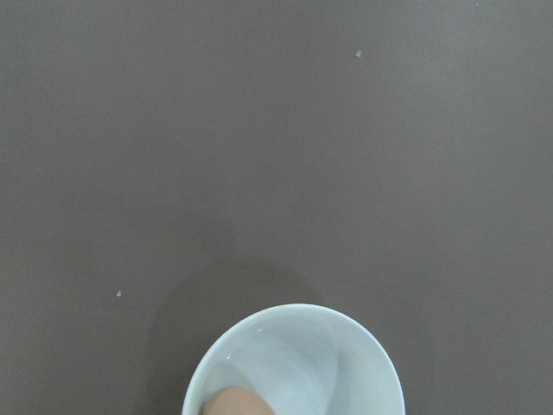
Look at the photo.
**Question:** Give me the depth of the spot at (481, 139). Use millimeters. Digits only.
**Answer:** 306

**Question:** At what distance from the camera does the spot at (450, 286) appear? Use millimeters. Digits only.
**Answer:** 284

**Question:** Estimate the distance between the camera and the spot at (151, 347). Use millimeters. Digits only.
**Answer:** 247

